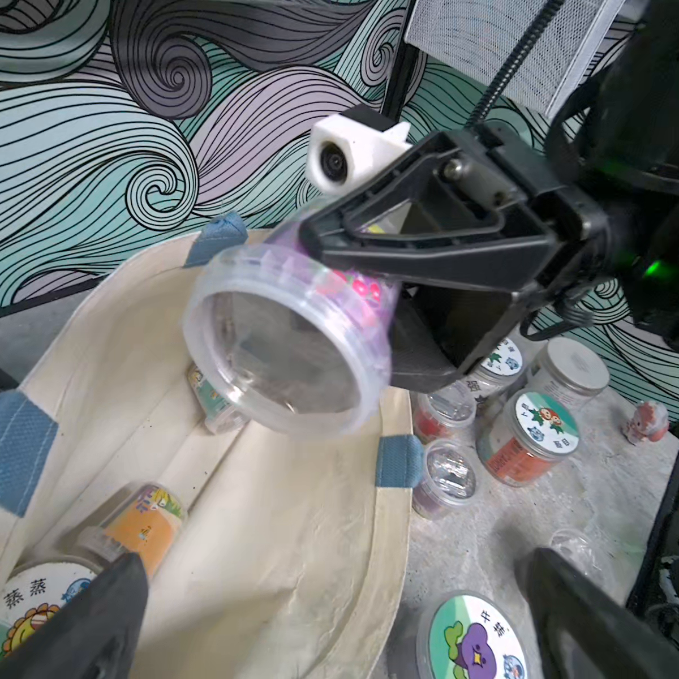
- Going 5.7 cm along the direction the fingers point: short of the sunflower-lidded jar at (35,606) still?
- Yes
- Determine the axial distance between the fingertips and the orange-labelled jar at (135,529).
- 15.4 cm
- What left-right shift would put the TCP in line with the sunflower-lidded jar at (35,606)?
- Left: 19.5 cm
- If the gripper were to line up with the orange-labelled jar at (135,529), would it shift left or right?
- Left
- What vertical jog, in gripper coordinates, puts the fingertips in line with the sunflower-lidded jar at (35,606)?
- Down: 16.4 cm
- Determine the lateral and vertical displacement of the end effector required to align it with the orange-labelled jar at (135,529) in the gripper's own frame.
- Left: 16.5 cm, then down: 18.0 cm
